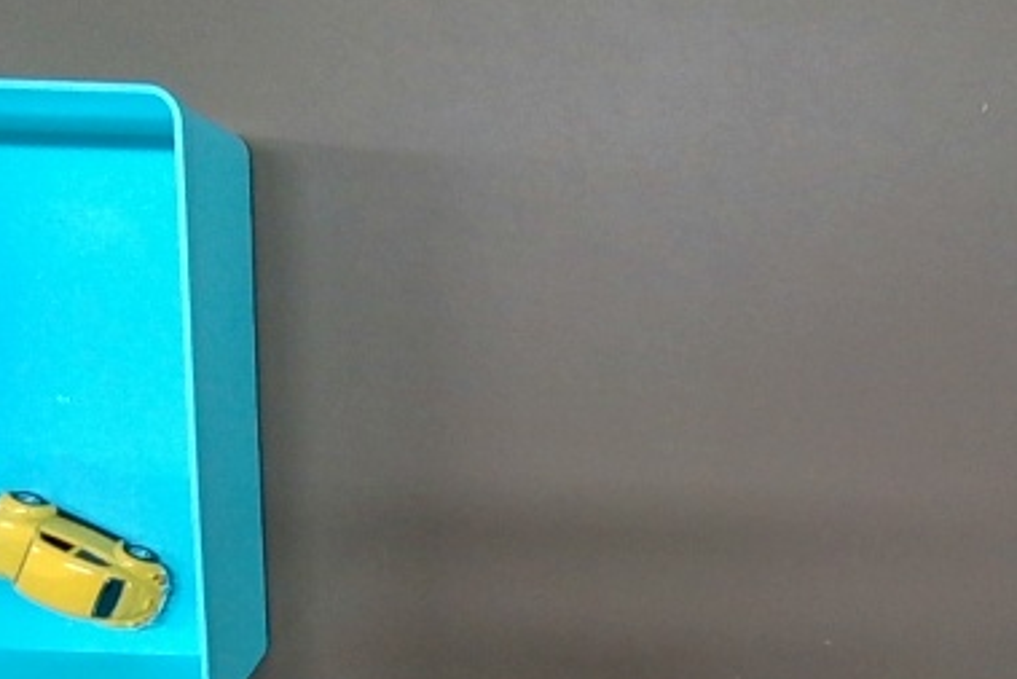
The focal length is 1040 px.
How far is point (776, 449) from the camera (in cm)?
58.1
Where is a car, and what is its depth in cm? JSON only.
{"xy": [73, 562], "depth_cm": 55.9}
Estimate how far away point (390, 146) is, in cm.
55.1
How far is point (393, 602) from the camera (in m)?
0.60
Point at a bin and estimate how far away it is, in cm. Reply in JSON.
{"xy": [216, 401], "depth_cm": 51.3}
